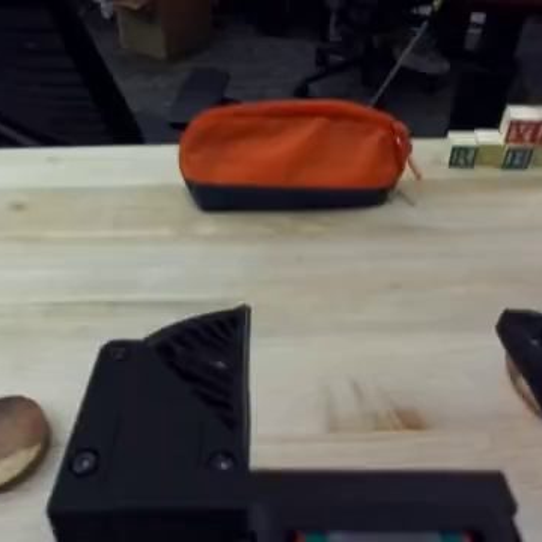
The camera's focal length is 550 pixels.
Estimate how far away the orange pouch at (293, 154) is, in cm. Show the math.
Physical size: about 23.9 cm
Edge pixels: (178, 156), (411, 153)
Apparent size = sqrt((411 - 178)^2 + (156 - 153)^2) = 233 px
Depth = focal length * physical size / apparent size = 550 * 23.9 / 233 = 56.4 cm
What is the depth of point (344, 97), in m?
2.685
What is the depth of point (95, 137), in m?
1.003
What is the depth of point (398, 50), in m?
2.679
